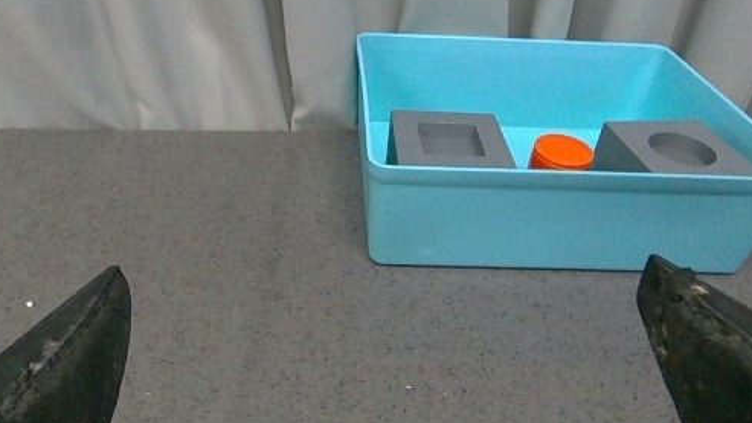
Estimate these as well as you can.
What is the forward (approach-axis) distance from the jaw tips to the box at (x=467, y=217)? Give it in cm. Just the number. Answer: 29.0
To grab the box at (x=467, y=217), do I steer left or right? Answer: right
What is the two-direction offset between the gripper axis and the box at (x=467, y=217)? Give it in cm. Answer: 9.9 to the right, 18.7 down
